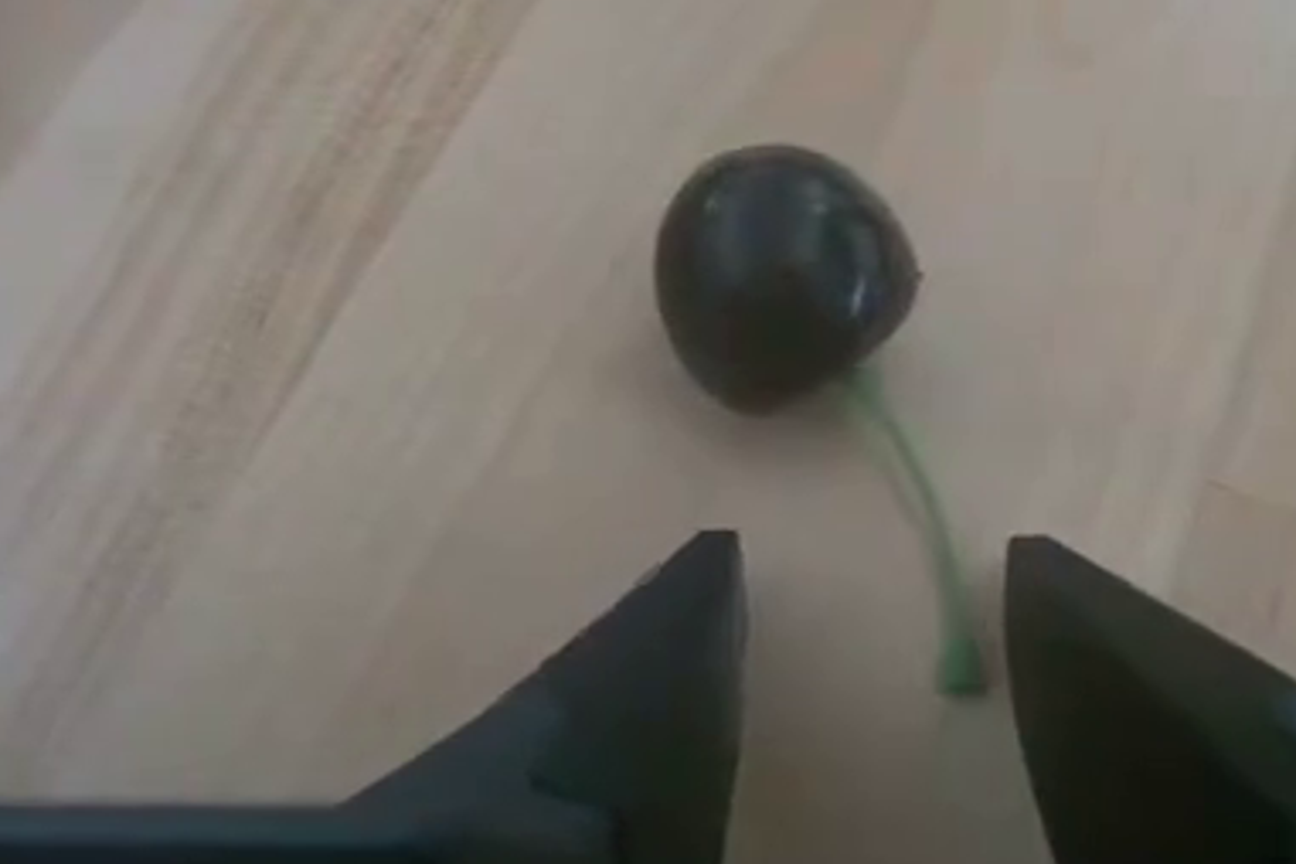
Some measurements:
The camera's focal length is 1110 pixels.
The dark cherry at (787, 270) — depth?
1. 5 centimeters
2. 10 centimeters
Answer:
2
